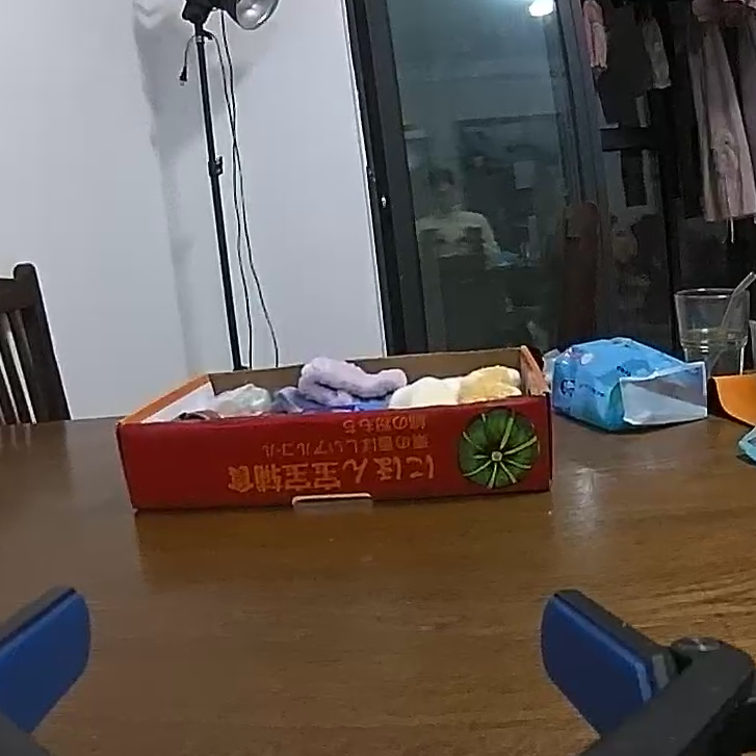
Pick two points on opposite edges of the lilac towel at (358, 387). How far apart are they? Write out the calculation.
Physical size: about 8.3 cm
Endpoints: (300, 377), (391, 393)
Size in the image = sqrt((391 - 300)^2 + (393 - 377)^2) = 92 px
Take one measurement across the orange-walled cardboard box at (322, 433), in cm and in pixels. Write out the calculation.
Physical size: about 31.6 cm
Endpoints: (120, 448), (550, 418)
Size in the image = sqrt((550 - 120)^2 + (448 - 418)^2) = 431 px
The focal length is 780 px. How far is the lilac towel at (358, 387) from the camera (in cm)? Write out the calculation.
Depth = focal length * physical size / size in the image = 780 * 8.3 / 92 = 70.4 cm
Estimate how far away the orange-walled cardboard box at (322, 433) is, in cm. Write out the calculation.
Depth = focal length * physical size / size in the image = 780 * 31.6 / 431 = 57.2 cm
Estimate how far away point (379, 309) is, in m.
2.107
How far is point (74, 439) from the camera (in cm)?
86.8
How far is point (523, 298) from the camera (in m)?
2.204
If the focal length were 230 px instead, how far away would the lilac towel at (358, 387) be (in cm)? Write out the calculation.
Depth = focal length * physical size / size in the image = 230 * 8.3 / 92 = 20.8 cm
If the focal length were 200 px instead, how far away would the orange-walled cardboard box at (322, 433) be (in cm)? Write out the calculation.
Depth = focal length * physical size / size in the image = 200 * 31.6 / 431 = 14.7 cm
